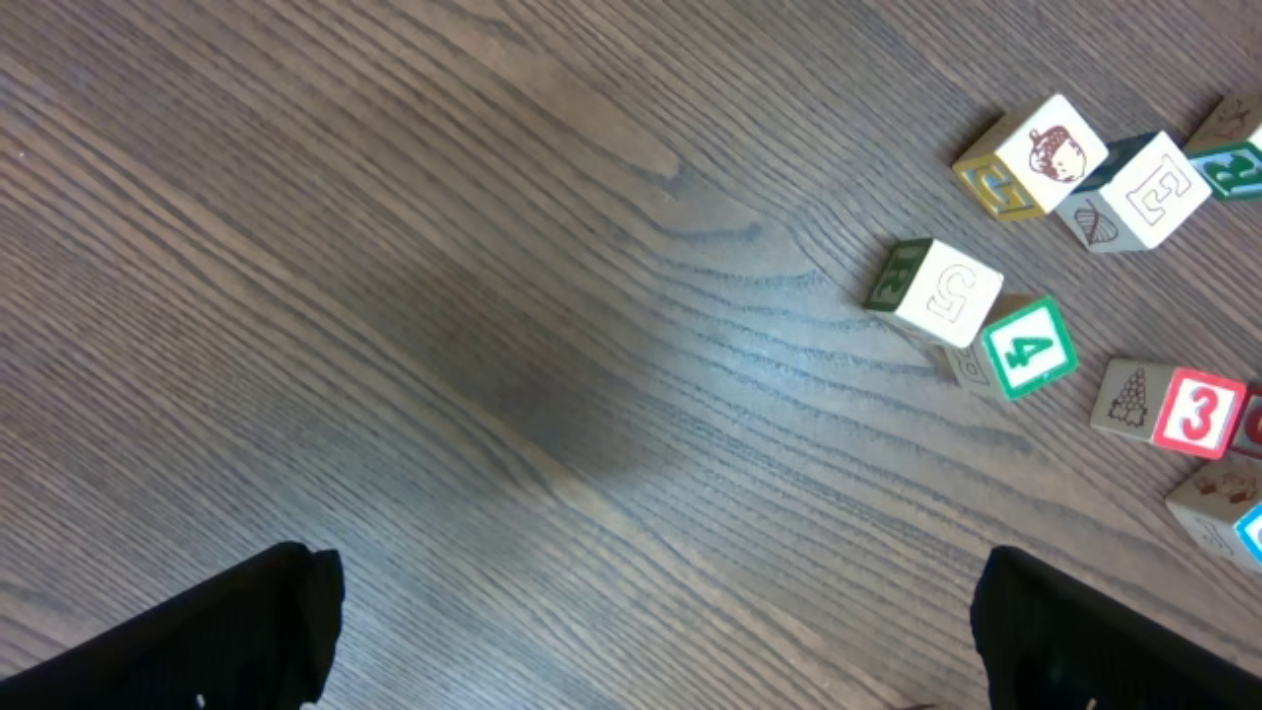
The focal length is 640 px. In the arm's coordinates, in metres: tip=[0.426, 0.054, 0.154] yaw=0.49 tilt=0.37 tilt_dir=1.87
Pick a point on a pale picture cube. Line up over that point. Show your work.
Pale picture cube: pixel (935, 292)
Where the gripper would land: (599, 405)
Error right in the image ≈ 0.117 m
Error up in the image ≈ 0.045 m
Image right, in the arm's axes = (cos(yaw), sin(yaw)) = (cos(0.49), sin(0.49)) = (0.882, 0.471)
Image up, in the arm's axes = (-sin(yaw), cos(yaw)) = (-0.471, 0.882)
Move = error right × image right + error up × image up = 0.117 × (0.882, 0.471) + 0.045 × (-0.471, 0.882) = (0.082, 0.095) m
Target = tip + move = (0.426, 0.054) + (0.082, 0.095) = (0.508, 0.149) m
Length of the move = √(0.082² + 0.095²) = 0.125 m
Lined up to begin with (within 0.02 m)? 0.125 ≥ 0.02, so no
